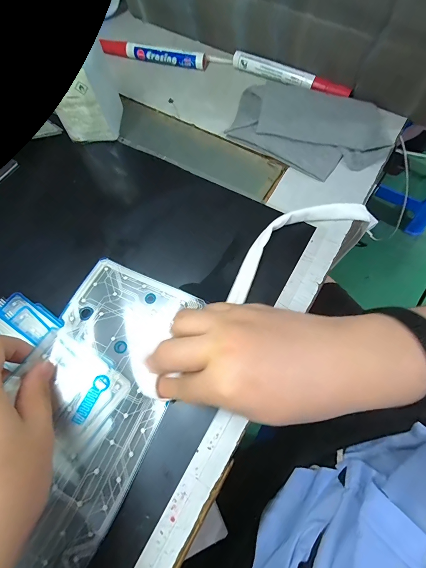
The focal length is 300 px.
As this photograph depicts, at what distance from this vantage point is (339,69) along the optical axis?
0.306 meters

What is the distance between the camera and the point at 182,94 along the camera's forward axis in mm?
348

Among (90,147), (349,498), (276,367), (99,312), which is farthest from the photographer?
(90,147)

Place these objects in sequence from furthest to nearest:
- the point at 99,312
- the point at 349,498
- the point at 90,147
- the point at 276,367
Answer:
the point at 90,147, the point at 349,498, the point at 99,312, the point at 276,367

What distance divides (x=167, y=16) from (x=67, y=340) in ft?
1.332

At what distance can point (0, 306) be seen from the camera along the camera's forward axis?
0.247 m

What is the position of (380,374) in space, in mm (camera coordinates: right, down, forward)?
(102, 55, 181)

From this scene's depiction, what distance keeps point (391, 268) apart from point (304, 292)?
3.514ft

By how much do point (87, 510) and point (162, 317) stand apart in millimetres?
137

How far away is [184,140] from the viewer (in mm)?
322

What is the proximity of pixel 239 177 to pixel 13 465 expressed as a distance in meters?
0.279

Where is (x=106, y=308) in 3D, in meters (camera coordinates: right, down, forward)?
(-0.089, 0.021, 0.247)

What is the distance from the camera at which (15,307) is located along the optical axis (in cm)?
24.6

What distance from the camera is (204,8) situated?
0.330m

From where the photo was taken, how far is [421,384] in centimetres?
18.0

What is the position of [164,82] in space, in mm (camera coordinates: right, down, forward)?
(-57, -240, 355)

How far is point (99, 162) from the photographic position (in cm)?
32.8

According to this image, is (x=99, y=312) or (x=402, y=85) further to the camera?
(x=402, y=85)

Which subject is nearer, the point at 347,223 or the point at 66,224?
the point at 347,223

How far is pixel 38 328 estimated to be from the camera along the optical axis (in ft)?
0.783

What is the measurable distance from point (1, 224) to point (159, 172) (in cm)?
17.8

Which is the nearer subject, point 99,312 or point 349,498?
point 99,312

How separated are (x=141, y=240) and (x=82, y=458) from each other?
0.201m
